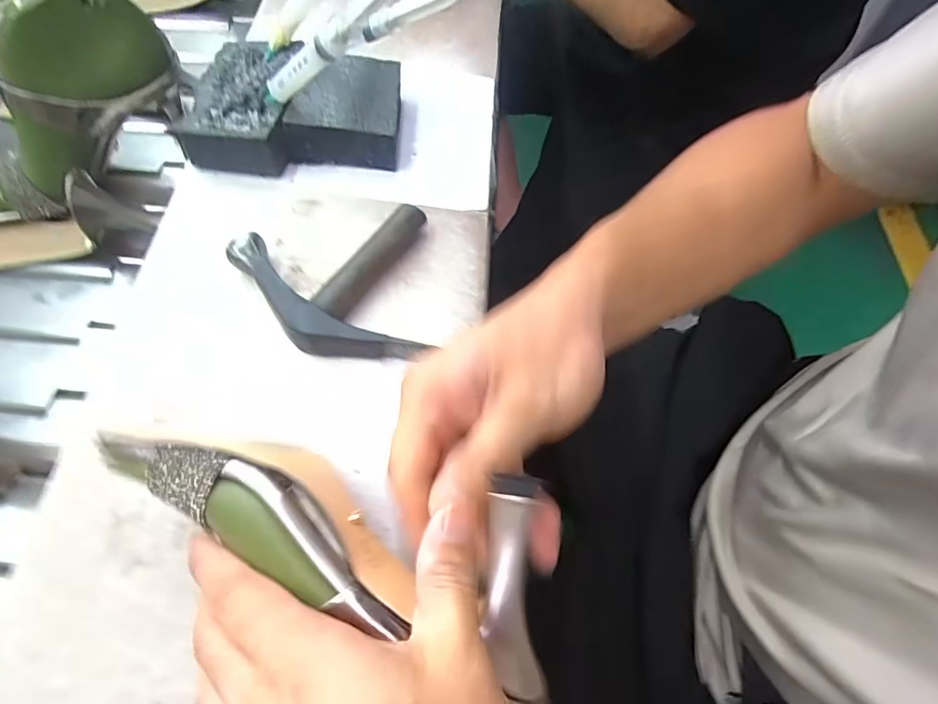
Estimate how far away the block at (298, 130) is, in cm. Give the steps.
Edge pixels: (174, 123), (398, 147)
Real size ≈ 18.9 cm
Size in the image = √((398 − 174)² + (147 − 123)²) = 225 px
Focal length ≈ 490 px
Distance from the camera = focal length × real size / size in the image = 490 × 18.9 / 225 = 41.2 cm
